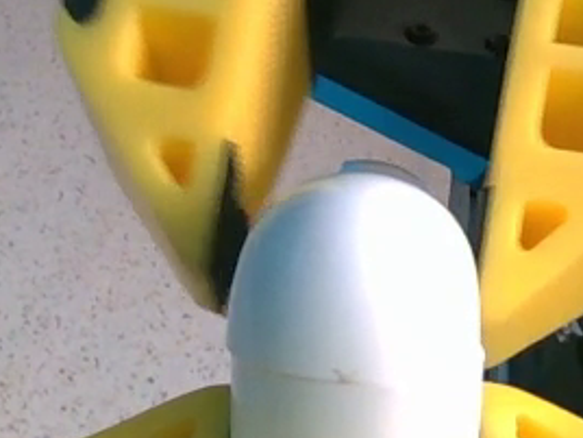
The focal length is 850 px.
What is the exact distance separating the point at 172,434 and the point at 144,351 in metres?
0.38

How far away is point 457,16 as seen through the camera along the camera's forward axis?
0.522ft

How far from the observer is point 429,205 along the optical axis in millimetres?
71

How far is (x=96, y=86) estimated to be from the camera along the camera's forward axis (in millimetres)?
106

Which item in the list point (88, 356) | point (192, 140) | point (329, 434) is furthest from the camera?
point (88, 356)

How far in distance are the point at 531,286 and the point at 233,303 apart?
1.49 inches

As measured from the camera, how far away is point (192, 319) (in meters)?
0.48

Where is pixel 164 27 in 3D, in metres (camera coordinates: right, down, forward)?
(-0.016, -0.025, 0.109)

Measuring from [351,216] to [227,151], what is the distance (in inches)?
1.51

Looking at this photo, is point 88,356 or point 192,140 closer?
point 192,140

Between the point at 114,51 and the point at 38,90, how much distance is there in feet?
1.63

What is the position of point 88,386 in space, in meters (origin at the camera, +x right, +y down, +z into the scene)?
(-0.098, 0.080, 0.425)

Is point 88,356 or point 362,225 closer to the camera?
point 362,225

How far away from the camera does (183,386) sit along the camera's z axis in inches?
17.62

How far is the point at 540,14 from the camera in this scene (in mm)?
98

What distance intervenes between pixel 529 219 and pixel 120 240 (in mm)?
428

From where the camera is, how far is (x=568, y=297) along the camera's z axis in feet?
0.32

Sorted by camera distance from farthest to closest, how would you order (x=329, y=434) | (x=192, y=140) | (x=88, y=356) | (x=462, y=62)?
1. (x=462, y=62)
2. (x=88, y=356)
3. (x=192, y=140)
4. (x=329, y=434)

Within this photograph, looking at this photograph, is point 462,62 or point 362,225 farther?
point 462,62

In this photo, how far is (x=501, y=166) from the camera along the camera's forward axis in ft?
0.31

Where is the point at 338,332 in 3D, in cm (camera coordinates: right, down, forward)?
(0.4, 0.8, 6.4)

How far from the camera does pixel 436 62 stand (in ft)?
2.42
